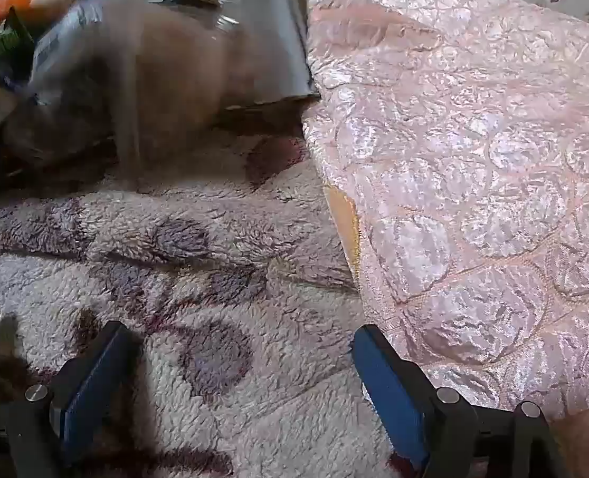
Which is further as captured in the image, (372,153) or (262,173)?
(262,173)

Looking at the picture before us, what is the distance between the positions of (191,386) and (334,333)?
0.05m

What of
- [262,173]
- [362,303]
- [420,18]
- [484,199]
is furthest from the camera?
[420,18]

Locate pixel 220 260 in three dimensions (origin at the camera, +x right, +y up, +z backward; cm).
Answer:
(-2.8, -0.8, -12.1)

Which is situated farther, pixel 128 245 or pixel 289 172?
pixel 289 172

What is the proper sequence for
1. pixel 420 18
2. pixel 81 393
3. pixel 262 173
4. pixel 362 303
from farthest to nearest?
pixel 420 18
pixel 262 173
pixel 362 303
pixel 81 393

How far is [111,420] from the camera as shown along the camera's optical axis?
7.9 cm

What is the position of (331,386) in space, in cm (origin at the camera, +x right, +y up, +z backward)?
(1.3, -4.8, -10.0)

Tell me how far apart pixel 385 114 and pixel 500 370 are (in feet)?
0.38

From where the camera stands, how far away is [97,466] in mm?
68

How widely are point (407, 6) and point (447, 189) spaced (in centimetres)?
24.7

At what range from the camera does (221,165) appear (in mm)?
169

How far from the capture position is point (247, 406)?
92 millimetres

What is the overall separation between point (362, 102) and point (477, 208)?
0.08 meters

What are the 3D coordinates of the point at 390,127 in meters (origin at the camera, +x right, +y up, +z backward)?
(0.045, 0.050, -0.138)

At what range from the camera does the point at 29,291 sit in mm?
102

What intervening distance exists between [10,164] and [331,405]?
191mm

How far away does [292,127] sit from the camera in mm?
202

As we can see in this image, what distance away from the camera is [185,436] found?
82mm

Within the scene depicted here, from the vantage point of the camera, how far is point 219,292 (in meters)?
0.12

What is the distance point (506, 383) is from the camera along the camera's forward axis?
76 mm

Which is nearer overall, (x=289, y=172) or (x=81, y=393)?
(x=81, y=393)

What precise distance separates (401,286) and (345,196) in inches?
1.72
